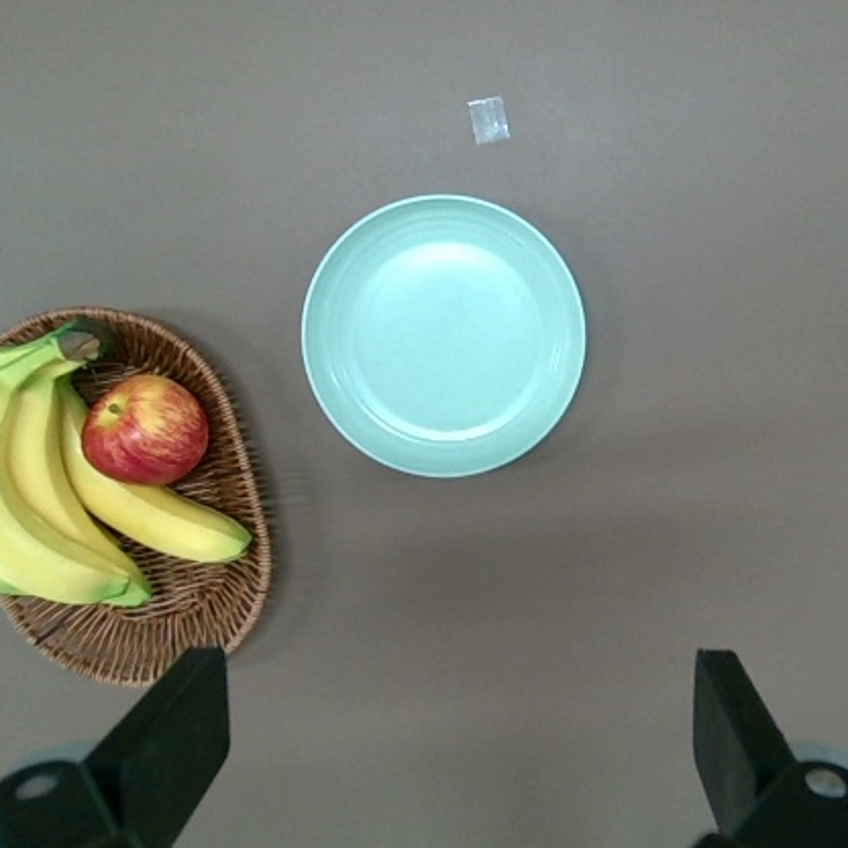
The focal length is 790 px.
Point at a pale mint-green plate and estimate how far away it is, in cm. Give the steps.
Position in the image: (441, 306)
Edge pixels: (302, 336), (584, 336)
Apparent size = 584 − 302 = 282 px
True size ≈ 19.6 cm
Distance = focal length × true size / apparent size = 790 × 19.6 / 282 = 54.9 cm
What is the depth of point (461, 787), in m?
0.62
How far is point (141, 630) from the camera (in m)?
0.59
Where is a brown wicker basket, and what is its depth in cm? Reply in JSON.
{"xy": [202, 604], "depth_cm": 58.8}
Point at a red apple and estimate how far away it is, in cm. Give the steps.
Position in the image: (147, 429)
Edge pixels: (106, 473), (188, 391)
Apparent size = √((188 − 106)² + (473 − 391)²) = 116 px
True size ≈ 7.3 cm
Distance = focal length × true size / apparent size = 790 × 7.3 / 116 = 49.7 cm
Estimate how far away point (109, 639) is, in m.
0.59
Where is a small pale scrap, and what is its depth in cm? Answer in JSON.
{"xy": [488, 113], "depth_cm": 55.5}
